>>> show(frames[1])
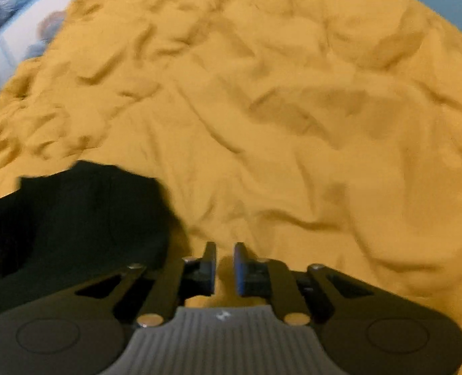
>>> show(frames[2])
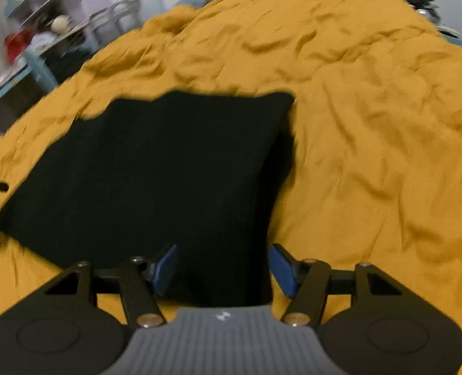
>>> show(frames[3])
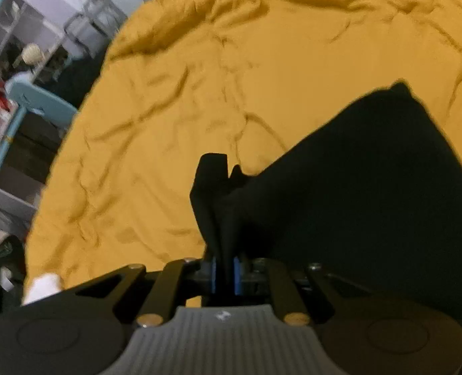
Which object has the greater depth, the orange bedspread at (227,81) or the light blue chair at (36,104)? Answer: the light blue chair
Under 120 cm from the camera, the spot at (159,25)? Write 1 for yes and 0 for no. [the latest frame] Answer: 1
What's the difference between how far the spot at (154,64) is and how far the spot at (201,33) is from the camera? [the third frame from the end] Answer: 3.8 cm
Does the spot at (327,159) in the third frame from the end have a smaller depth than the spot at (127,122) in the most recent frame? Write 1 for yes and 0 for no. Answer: 1
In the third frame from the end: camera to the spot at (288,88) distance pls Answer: 16.9 cm
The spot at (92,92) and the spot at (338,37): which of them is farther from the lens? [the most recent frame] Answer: the spot at (92,92)
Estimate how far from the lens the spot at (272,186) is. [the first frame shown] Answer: 16.6 cm
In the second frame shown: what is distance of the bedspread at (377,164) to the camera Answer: 22.0 cm
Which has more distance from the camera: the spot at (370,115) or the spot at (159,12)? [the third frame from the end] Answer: the spot at (159,12)
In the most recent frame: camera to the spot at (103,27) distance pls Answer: 127.6 cm
